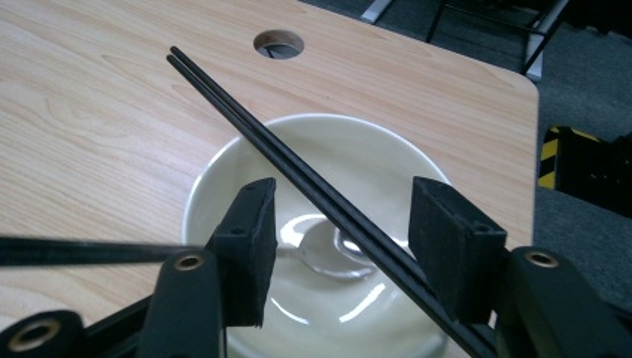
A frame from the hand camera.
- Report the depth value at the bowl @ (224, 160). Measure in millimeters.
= 150
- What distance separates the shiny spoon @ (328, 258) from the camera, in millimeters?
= 169
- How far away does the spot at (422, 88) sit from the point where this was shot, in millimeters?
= 300
